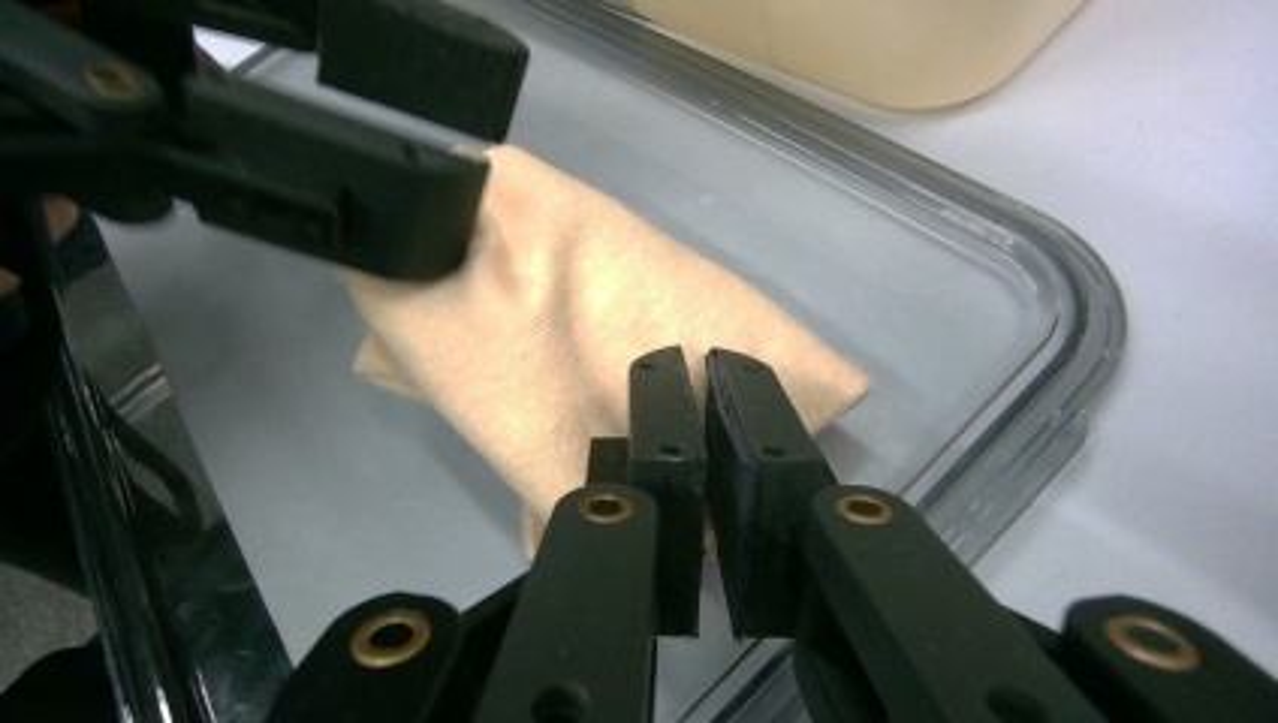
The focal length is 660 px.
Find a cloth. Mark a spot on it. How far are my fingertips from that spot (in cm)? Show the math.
Where the fingertips would meet: at (688, 399), depth ~ 11.2 cm
Cloth: at (507, 341), depth ~ 9.5 cm
Ahead = object depth - fingertip depth = 9.5 - 11.2 = -1.7 cm
Right of the fingertips ~ -2.7 cm
Down from the fingertips ~ -0.9 cm
Distance = sqrt(ahead**2 + right**2 + down**2) = sqrt((-1.7)**2 + (-2.7)**2 + (-0.9)**2) = 3.3 cm
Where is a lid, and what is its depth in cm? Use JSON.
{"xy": [941, 281], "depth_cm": 13.7}
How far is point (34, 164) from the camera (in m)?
0.081
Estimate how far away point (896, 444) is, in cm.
12.1
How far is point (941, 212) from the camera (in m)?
0.145
